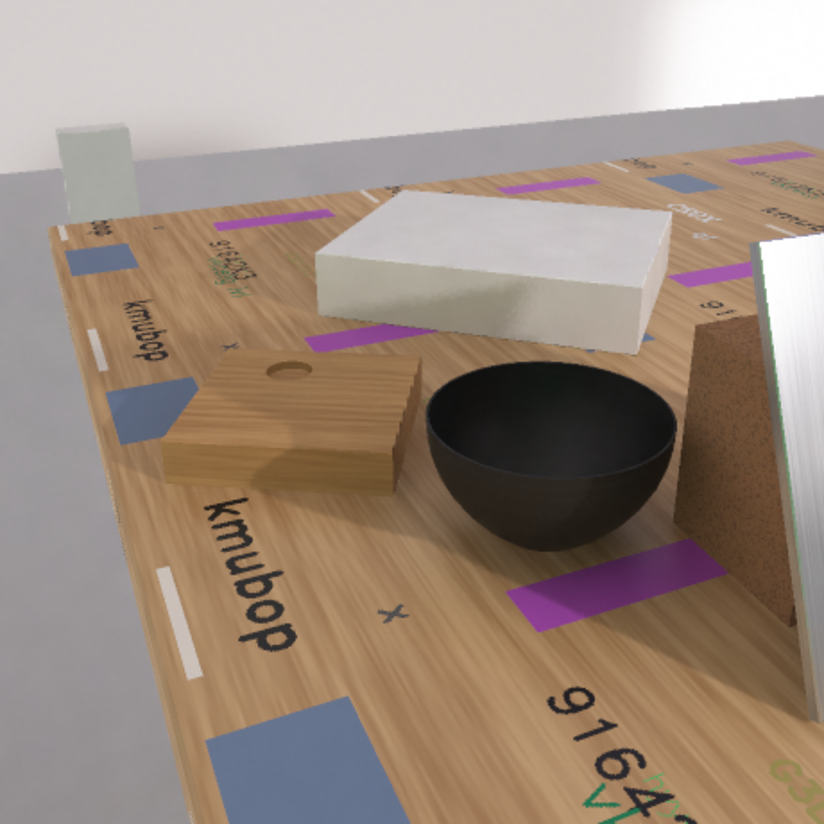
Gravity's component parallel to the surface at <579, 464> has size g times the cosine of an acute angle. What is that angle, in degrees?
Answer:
42
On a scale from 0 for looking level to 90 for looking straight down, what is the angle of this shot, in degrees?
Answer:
28
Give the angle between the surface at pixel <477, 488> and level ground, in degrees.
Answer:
80
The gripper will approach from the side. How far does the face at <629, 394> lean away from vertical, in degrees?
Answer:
6
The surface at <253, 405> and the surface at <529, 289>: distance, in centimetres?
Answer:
17.4
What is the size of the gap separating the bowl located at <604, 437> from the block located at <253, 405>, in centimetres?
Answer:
2.1
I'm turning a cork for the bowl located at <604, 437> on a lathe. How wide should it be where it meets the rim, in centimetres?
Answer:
9.0
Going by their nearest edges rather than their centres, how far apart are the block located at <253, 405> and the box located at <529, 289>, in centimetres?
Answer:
7.7
